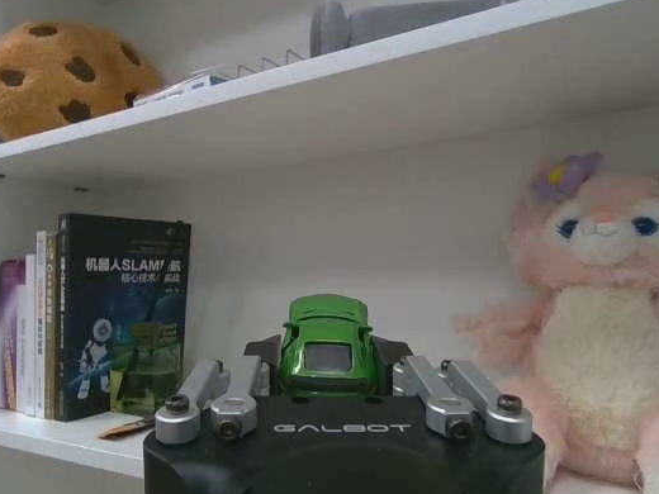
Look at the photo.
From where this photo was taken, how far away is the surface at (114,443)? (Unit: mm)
Around 501 millimeters.
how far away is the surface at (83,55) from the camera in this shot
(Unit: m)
Around 0.664 meters.
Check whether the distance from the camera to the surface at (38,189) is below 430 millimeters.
No.
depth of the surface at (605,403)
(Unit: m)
Around 0.378 meters.
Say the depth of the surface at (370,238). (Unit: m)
Around 0.620 meters.
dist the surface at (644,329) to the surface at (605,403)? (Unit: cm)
Around 6.5 centimeters.
